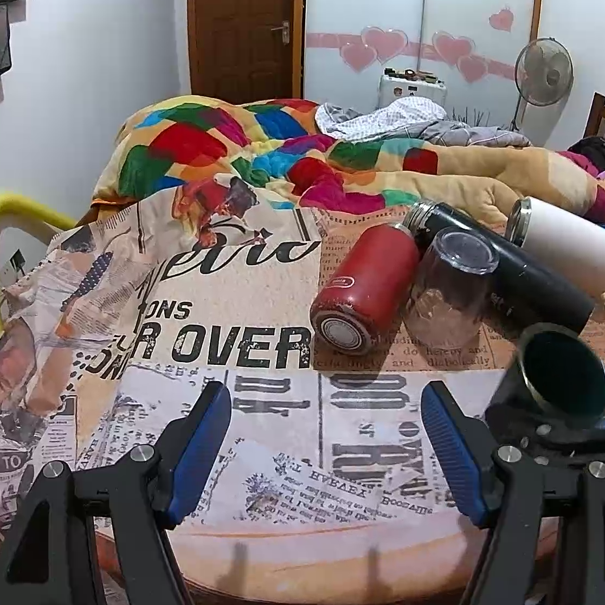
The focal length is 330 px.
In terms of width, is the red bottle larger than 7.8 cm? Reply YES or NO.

NO

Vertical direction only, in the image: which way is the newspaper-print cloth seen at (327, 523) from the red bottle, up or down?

down

